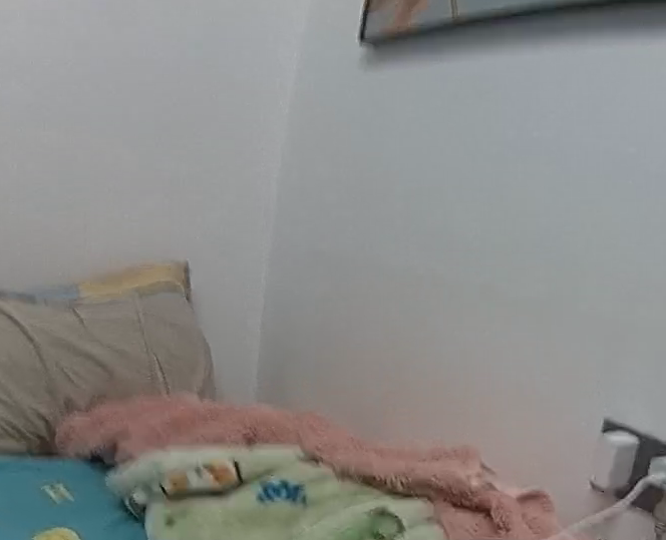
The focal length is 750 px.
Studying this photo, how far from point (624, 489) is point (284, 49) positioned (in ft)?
4.059

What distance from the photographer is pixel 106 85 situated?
1.469 m

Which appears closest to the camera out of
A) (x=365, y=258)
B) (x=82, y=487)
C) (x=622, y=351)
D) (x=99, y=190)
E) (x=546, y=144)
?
(x=622, y=351)

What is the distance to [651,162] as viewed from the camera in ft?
2.666

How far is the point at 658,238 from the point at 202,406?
2.281ft

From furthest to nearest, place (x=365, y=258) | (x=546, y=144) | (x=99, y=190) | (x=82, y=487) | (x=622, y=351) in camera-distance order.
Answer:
(x=99, y=190)
(x=365, y=258)
(x=82, y=487)
(x=546, y=144)
(x=622, y=351)

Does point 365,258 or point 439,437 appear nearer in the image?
point 439,437

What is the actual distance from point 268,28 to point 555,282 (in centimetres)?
99.8

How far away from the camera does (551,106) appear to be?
37.77 inches

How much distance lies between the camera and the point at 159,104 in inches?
60.39

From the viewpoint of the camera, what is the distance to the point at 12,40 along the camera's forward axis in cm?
135.6

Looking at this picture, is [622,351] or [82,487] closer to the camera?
[622,351]

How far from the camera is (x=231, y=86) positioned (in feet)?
5.265

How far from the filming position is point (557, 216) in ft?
3.071

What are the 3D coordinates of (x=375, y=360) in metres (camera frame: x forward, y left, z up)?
(1.264, -0.072, -0.153)

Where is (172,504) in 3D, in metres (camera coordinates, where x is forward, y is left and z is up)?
(0.927, 0.218, -0.294)

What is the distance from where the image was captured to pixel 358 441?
97.8cm

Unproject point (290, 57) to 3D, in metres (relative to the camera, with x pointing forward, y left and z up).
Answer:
(1.635, 0.108, 0.478)

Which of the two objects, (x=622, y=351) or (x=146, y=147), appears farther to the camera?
(x=146, y=147)

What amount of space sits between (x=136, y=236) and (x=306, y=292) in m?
0.385

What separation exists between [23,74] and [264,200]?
0.613 m

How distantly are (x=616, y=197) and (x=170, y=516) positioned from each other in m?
0.681

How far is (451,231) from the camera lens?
1115 mm
